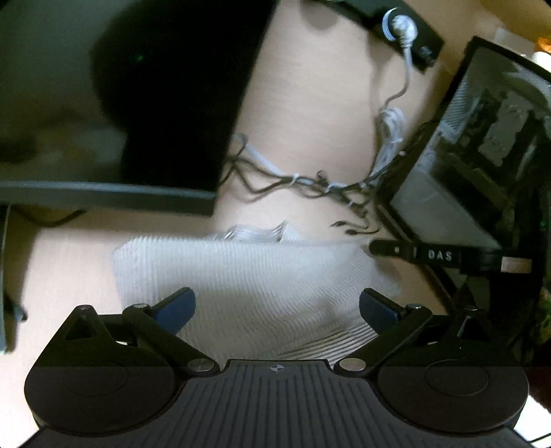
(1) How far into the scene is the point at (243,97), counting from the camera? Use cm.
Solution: 13.2
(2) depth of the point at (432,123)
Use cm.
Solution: 36.0
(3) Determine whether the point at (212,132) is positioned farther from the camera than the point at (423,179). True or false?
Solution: false
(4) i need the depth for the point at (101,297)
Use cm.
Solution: 17.3
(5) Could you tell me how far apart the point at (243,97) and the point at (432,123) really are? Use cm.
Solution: 38.2
